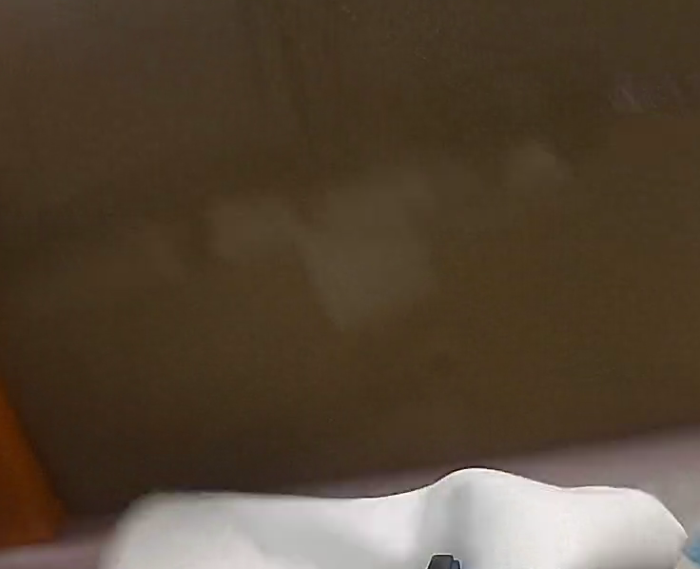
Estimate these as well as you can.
The direct distance between the point at x=160, y=233 and the white garment near x=556, y=529 works out to 21 cm.
The estimated distance from the point at x=33, y=334 to the point at x=142, y=372 is 6 cm.
In camera coordinates, the white garment near x=556, y=529 has a depth of 11 cm.
